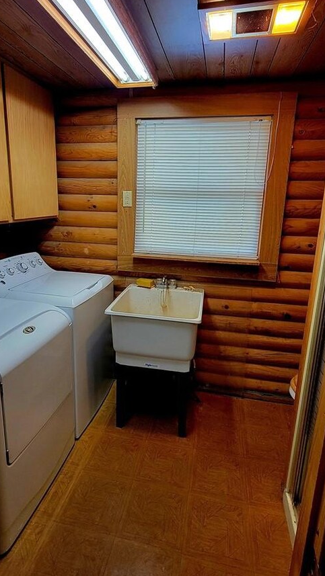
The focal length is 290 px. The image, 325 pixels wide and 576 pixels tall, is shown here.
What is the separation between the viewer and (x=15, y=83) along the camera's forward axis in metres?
1.71

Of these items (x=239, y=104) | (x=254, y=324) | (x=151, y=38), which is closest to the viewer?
(x=151, y=38)

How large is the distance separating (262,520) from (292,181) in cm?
205

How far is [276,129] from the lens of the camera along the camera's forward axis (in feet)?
6.50

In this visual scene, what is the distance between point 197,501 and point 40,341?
1.21 meters

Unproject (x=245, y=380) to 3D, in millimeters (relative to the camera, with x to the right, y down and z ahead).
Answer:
(693, 764, 2542)

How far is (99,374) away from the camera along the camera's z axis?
2.26m

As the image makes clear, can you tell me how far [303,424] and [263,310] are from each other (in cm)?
104

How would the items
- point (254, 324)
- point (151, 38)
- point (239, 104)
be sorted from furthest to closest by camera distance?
point (254, 324)
point (239, 104)
point (151, 38)

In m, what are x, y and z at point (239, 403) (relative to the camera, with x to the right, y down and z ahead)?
(0.62, 0.93, 2.49)

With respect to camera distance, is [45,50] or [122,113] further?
[122,113]

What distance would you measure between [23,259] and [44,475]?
55.7 inches

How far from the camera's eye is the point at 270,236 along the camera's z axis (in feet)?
7.16

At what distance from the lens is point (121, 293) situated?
2379 millimetres

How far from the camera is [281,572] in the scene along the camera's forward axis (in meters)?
1.39

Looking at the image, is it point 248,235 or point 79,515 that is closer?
point 79,515

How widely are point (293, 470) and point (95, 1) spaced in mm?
2355

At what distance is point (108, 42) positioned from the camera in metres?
1.39

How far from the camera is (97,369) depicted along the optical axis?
2.21 m

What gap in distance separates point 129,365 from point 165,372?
0.79 ft

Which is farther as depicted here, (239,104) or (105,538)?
(239,104)

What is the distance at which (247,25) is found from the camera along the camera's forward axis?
1257mm

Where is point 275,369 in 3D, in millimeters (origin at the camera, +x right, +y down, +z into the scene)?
(919, 659, 2484)
